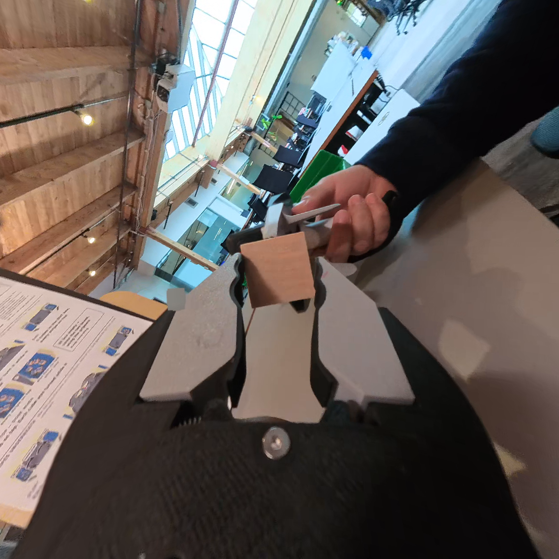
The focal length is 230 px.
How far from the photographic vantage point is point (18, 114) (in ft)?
8.185

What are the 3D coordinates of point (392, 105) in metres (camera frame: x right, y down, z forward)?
(0.279, -0.430, 0.579)

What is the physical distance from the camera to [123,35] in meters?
3.061

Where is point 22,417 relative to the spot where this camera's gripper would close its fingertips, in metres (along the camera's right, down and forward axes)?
(-0.381, 0.220, 0.196)

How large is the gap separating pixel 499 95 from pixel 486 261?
16.1 centimetres

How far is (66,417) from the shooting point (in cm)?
36.1

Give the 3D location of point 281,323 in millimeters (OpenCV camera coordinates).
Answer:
(3, 89, 472)

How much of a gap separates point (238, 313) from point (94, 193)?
18.731 ft

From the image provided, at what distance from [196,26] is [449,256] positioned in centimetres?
688.6

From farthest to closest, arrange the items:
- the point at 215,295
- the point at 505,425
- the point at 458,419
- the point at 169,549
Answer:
the point at 505,425 > the point at 215,295 > the point at 458,419 > the point at 169,549

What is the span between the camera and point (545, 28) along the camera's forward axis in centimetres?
19.0

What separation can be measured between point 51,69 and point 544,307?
3.800 m

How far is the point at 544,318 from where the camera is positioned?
0.132 m

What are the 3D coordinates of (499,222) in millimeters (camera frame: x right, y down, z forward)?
(172, -44, 184)

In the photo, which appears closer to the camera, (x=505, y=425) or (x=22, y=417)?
(x=505, y=425)

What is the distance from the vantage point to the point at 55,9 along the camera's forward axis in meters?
2.282

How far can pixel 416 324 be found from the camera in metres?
0.200

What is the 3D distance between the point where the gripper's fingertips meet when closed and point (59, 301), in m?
0.530

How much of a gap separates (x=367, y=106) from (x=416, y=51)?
3.178m

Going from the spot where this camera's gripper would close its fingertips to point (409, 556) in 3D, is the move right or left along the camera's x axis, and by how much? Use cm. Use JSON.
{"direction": "right", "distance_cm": 2.1}

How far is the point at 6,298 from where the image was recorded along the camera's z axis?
444mm

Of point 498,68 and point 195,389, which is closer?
point 195,389

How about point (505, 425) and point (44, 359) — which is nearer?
point (505, 425)

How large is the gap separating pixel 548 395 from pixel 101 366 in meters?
0.543

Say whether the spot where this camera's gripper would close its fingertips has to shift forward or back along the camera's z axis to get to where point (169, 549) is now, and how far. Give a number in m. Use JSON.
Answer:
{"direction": "back", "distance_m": 0.115}

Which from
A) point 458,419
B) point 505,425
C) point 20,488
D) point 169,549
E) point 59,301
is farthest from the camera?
point 59,301

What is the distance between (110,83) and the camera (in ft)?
11.005
